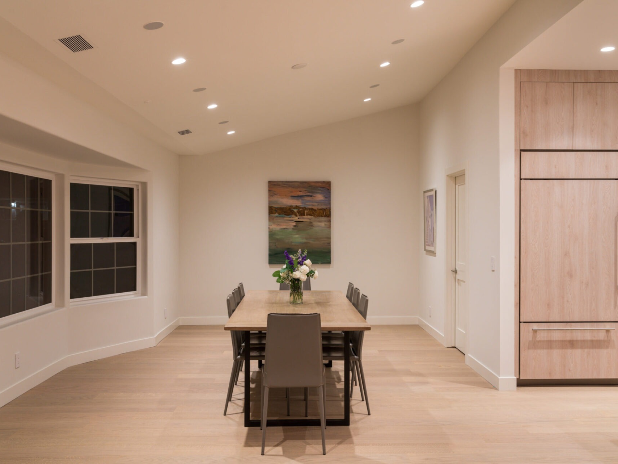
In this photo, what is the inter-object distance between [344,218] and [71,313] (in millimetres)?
3972

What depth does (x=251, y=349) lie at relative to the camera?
3.97 m

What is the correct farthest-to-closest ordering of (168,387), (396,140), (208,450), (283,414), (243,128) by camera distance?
(396,140), (243,128), (168,387), (283,414), (208,450)

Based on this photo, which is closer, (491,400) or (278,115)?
(491,400)

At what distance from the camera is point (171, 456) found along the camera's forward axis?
118 inches

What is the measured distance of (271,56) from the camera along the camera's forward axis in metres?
3.84

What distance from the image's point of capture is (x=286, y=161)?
7334mm

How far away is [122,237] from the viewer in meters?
5.82

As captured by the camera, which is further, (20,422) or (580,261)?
(580,261)

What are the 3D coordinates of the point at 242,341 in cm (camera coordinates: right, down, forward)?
(-57, 95, 412)

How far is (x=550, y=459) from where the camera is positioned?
2.94 m

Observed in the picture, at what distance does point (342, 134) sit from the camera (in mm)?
7353

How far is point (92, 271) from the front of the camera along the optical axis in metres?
5.45

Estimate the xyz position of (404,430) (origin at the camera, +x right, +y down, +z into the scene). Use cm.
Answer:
(68, 142, 339)

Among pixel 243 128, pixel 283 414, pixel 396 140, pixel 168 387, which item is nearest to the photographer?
pixel 283 414

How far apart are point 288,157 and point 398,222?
1.99 meters

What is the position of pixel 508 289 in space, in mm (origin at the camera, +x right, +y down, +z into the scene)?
(1780, 509, 4209)

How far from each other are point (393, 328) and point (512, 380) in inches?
113

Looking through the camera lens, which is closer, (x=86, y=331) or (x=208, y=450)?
(x=208, y=450)

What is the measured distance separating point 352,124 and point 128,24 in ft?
16.0

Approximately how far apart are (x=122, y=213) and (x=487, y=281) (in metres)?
4.25

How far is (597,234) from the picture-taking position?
4232mm

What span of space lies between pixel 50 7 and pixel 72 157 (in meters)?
2.65
